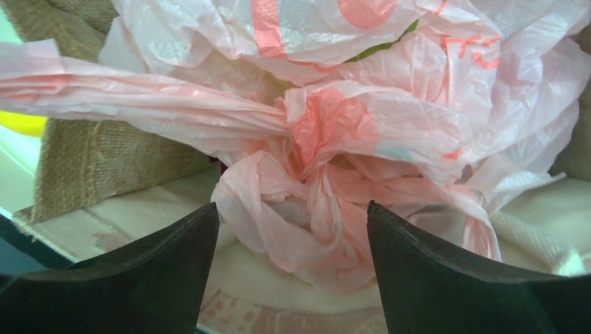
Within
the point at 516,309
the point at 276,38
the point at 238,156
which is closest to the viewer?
the point at 516,309

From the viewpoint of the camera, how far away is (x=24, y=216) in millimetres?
141

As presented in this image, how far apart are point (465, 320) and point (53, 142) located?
176 mm

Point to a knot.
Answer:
[327,125]

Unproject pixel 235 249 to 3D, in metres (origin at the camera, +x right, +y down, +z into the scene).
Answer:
(-0.039, 0.051, 0.195)

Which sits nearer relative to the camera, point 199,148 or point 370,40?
point 370,40

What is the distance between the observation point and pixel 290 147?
159 mm

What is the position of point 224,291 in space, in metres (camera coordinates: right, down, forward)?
(-0.039, 0.066, 0.163)

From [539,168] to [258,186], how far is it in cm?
14.8

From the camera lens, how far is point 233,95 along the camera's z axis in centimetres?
13.4

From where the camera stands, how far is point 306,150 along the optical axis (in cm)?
13.6

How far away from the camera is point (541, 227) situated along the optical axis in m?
0.14

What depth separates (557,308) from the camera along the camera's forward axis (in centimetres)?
4.6

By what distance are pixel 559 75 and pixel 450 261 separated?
123 millimetres

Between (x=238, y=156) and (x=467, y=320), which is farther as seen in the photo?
(x=238, y=156)

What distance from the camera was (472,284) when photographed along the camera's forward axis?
0.06m

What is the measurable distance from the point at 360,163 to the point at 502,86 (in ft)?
0.24

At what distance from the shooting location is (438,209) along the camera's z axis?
0.15m
